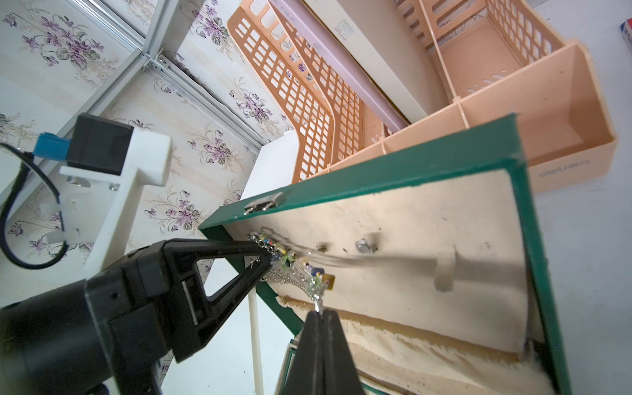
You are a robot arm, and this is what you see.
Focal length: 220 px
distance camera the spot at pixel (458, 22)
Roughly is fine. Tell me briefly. 37 cm or so.
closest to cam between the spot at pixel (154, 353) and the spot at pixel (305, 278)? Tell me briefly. That would be the spot at pixel (154, 353).
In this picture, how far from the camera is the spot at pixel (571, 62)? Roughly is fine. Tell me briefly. That's 18 cm.
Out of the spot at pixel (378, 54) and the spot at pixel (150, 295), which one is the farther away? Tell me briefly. The spot at pixel (378, 54) is further.
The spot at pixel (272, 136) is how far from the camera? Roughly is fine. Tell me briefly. Approximately 78 cm.
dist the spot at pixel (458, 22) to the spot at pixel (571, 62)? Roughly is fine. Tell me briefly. It's about 26 cm.
